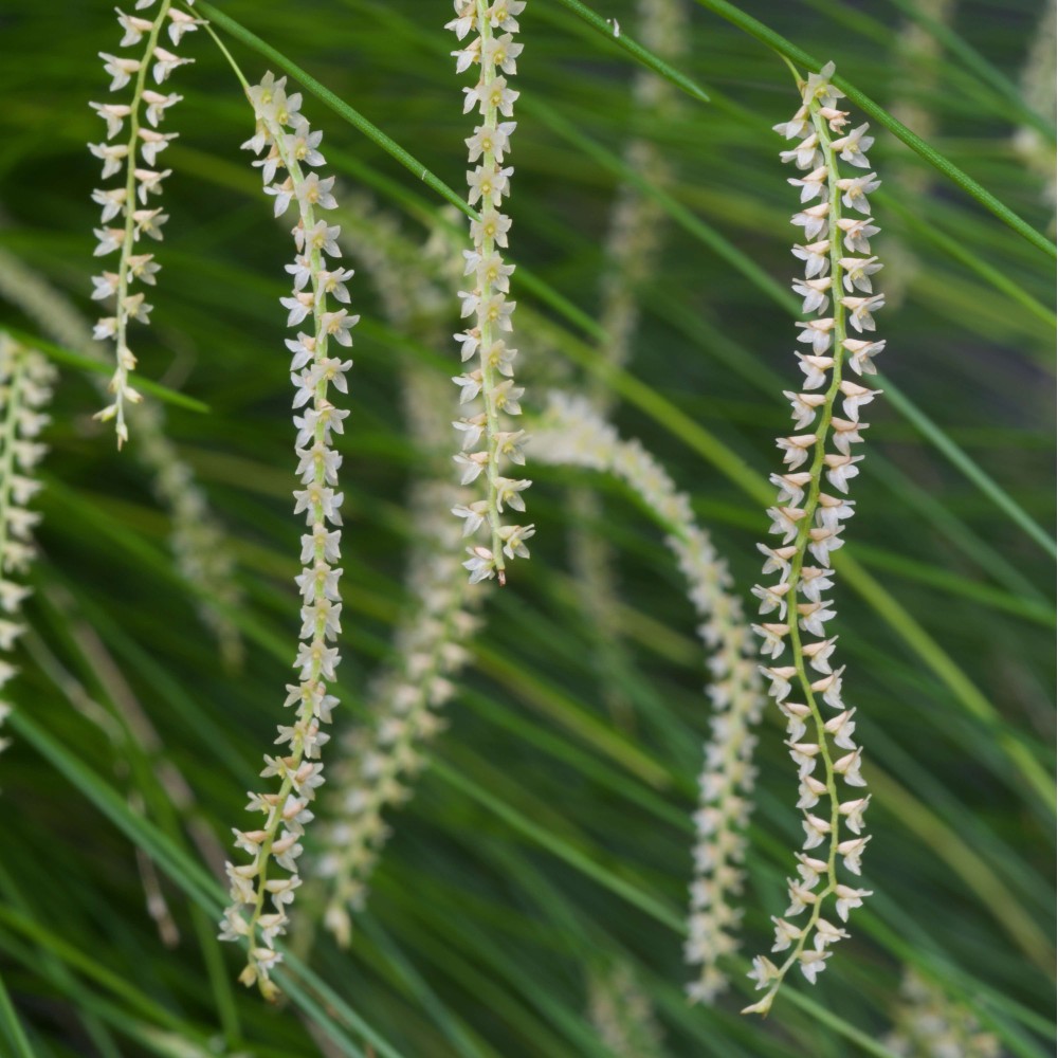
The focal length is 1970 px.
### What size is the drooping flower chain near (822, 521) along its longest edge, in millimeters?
133

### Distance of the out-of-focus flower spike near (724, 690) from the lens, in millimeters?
370

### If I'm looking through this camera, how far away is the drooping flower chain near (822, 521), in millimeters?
286

